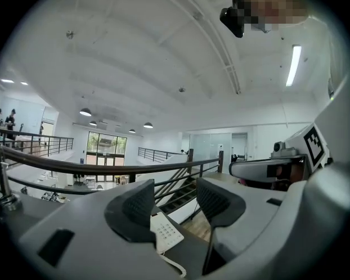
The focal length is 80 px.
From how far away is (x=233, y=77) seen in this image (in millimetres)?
1957

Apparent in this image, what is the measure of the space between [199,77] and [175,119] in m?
2.719

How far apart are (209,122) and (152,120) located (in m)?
4.490

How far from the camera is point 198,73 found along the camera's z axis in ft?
7.783

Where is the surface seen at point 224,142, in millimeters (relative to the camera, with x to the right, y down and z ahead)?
(2893, 145, 4547)

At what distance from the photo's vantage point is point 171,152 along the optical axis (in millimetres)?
4811

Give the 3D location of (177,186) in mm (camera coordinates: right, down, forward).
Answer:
(105, 1895, 3205)

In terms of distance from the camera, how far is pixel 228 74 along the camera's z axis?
1909mm

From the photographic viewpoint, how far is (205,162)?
1.801m

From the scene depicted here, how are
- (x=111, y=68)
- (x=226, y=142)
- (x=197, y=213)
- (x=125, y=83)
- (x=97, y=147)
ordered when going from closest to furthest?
(x=197, y=213), (x=111, y=68), (x=125, y=83), (x=226, y=142), (x=97, y=147)

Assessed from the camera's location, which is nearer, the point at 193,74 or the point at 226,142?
the point at 193,74

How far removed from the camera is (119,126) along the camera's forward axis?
595.1cm

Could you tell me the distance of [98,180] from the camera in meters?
5.350

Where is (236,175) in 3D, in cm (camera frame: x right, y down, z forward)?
(10.7, 6.3, 12.5)

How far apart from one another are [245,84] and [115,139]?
9.101 meters

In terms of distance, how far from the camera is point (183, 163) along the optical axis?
50.58 inches

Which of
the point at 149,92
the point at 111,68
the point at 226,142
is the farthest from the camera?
the point at 226,142

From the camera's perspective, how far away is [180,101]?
4238 mm

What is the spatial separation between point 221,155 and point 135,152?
711.6 cm

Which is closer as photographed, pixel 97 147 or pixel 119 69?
pixel 119 69

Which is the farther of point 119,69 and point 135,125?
point 135,125

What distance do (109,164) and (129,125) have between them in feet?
12.749

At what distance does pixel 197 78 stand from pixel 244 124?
2.344 metres
